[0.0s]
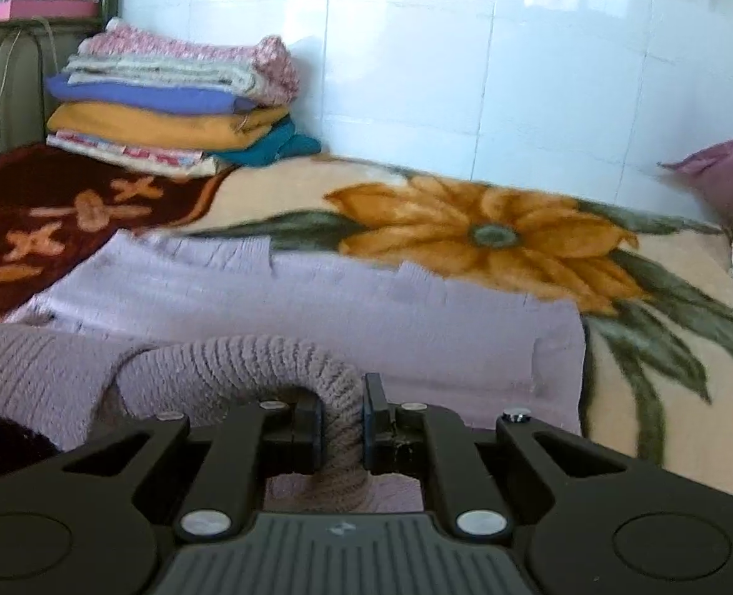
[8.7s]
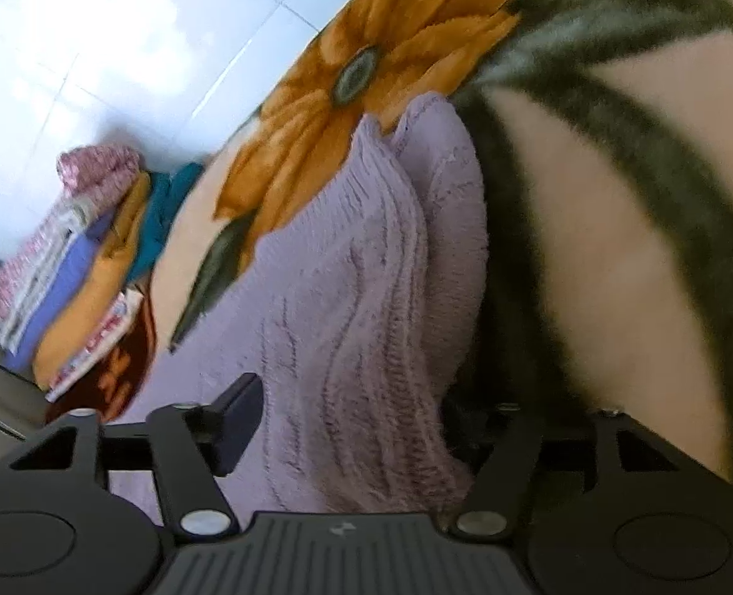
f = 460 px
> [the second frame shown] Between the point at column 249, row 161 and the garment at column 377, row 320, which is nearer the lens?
The garment at column 377, row 320
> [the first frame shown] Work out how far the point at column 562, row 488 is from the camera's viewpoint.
Around 6.4 cm
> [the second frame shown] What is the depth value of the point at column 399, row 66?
Around 39.6 cm
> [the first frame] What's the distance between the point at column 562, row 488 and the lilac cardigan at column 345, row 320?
Around 32.9 cm
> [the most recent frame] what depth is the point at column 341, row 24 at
Around 51.5 cm
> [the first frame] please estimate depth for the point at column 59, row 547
Around 4.4 cm
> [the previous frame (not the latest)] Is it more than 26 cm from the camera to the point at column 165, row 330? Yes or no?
Yes
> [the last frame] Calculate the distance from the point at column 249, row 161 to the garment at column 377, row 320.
Around 50.2 cm
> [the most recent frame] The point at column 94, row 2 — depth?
Around 57.4 cm
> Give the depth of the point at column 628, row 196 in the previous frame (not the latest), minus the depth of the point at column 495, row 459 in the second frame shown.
82.2 cm
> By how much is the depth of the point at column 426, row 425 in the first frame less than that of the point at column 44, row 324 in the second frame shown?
63.3 cm
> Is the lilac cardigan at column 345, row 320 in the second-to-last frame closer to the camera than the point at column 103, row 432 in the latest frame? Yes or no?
No
